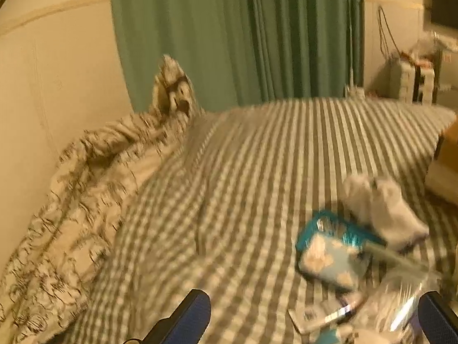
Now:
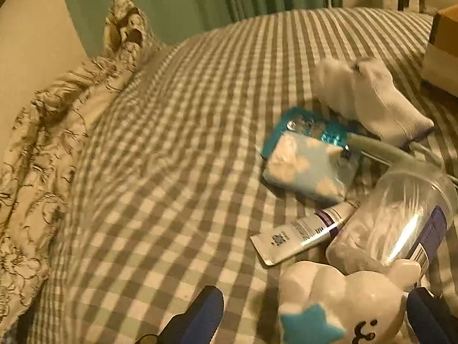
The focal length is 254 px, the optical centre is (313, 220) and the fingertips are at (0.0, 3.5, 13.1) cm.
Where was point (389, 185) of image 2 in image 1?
[390, 283]
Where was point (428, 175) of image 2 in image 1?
[419, 275]
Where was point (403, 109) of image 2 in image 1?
[406, 221]
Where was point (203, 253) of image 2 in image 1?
[259, 321]
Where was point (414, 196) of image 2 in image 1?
[407, 292]
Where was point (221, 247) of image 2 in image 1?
[270, 317]
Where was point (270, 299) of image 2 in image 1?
out of view
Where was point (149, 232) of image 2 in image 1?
[220, 301]
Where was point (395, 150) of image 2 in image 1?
[397, 257]
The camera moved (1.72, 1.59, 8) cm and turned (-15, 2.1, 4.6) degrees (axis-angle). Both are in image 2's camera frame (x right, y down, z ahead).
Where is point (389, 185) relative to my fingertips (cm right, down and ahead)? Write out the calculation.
Same point in image 1: (390, 283)
Lens distortion: too large to triangulate
Depth ≈ 15.7 cm
Right of the camera ≈ 4.9 cm
Down from the camera ≈ -2.3 cm
From the fingertips = (right, down, depth) - fingertips = (4.9, -2.3, 15.7) - (0.0, 3.5, 13.1) = (4.9, -5.8, 2.6) cm
Would closing now pinch that exact spot? no
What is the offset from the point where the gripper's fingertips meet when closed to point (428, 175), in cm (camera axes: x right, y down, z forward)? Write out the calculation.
Same point in image 1: (419, 275)
Lens distortion: too large to triangulate
Depth ≈ 15.1 cm
Right of the camera ≈ 7.4 cm
Down from the camera ≈ -2.9 cm
From the fingertips = (right, down, depth) - fingertips = (7.4, -2.9, 15.1) - (0.0, 3.5, 13.1) = (7.4, -6.4, 2.0) cm
Would closing now pinch that exact spot? no
